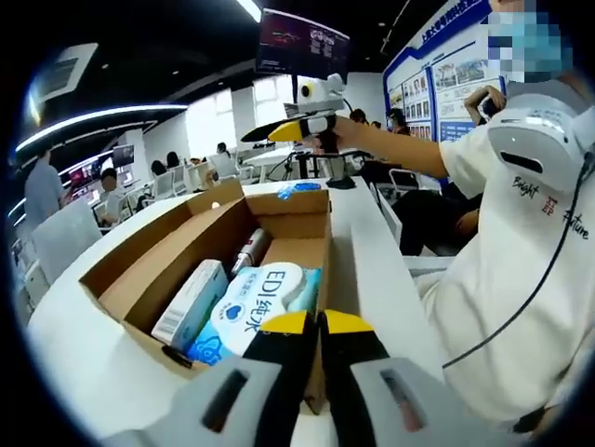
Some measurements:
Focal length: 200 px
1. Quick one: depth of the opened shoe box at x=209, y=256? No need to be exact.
0.23 metres.
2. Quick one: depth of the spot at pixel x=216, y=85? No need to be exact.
3.56 metres.
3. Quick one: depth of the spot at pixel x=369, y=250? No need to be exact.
0.32 metres.
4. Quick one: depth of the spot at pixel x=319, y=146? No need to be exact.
0.33 metres.
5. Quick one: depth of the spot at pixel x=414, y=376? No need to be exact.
0.05 metres.
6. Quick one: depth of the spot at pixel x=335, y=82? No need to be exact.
0.28 metres.
